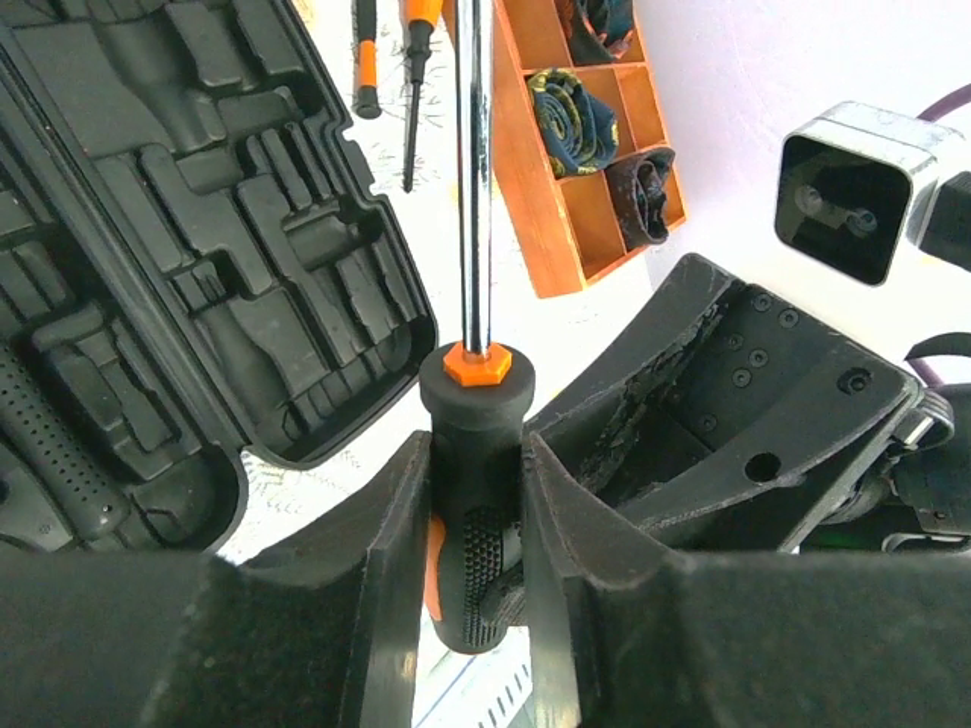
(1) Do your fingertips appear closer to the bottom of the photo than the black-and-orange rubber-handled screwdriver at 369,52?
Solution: Yes
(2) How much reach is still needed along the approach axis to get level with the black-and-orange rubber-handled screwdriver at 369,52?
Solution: About 12.6 in
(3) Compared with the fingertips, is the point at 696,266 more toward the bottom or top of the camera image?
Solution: Top
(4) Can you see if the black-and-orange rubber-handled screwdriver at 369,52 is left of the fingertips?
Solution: Yes
